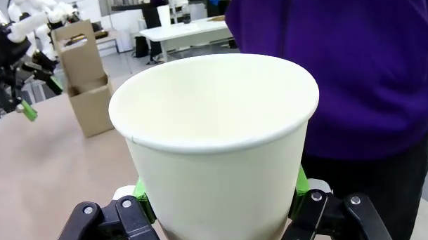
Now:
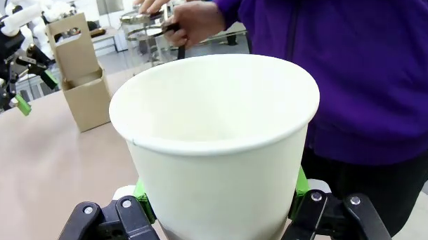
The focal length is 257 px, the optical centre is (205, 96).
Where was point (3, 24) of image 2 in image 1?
[9, 31]
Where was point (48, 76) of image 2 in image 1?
[54, 83]
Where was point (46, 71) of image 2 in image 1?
[52, 77]
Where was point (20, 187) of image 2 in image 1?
[26, 193]
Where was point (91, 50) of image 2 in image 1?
[97, 57]
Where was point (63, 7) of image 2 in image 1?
[66, 8]
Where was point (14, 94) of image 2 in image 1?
[20, 100]
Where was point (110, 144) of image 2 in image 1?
[116, 151]
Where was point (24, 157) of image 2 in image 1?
[29, 162]
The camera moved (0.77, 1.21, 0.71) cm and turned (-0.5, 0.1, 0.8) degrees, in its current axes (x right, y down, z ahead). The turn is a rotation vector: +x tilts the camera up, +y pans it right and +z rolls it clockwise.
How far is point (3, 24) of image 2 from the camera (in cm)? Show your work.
In image 1: (9, 31)
Lens distortion: too large to triangulate
Depth by eye ≈ 31.4 cm
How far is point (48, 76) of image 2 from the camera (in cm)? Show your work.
In image 1: (54, 83)
Lens distortion: too large to triangulate
Depth by eye ≈ 44.9 cm
